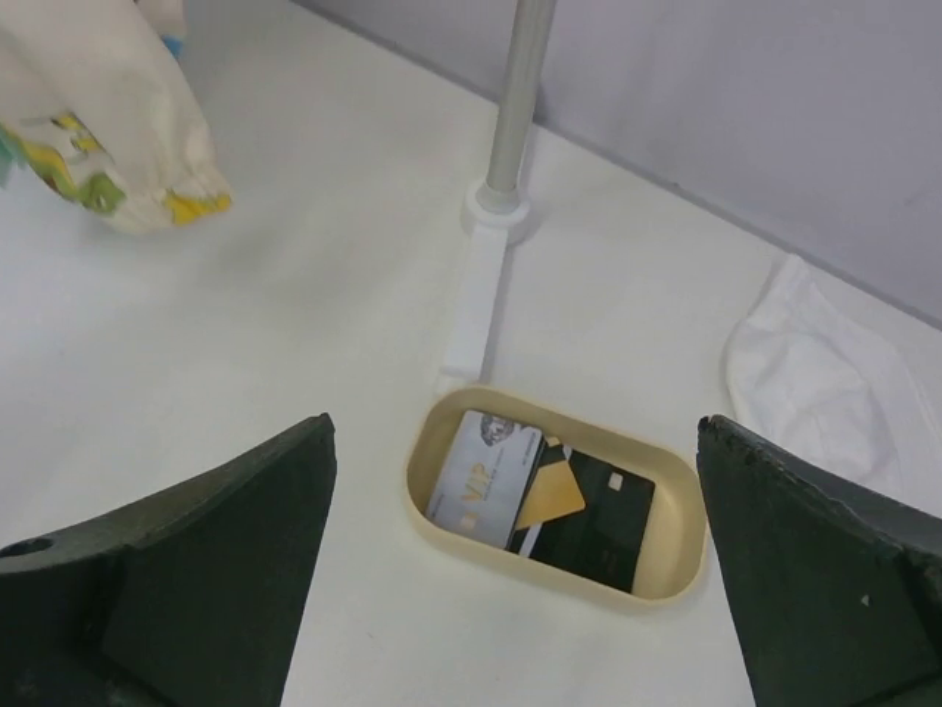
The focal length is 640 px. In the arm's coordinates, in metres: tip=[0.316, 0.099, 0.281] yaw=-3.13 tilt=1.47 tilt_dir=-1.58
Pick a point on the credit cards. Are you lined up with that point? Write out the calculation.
Credit cards: at (536, 494)
Going straight down, the gripper lands at: (436, 634)
Error right in the image ≈ 0.056 m
Error up in the image ≈ 0.082 m
Image right, in the arm's axes = (cos(yaw), sin(yaw)) = (cos(-3.13), sin(-3.13)) = (-1.000, -0.012)
Image up, in the arm's axes = (-sin(yaw), cos(yaw)) = (0.012, -1.000)
Move = error right · image right + error up · image up = 0.056 · (-1.000, -0.012) + 0.082 · (0.012, -1.000) = (-0.055, -0.083) m
Target = tip + move = (0.316, 0.099) + (-0.055, -0.083) = (0.261, 0.016) m
Distance to move = √((-0.055)² + (-0.083)²) = 0.100 m
Lined up (within 0.02 m)? 0.100 ≥ 0.02, so no
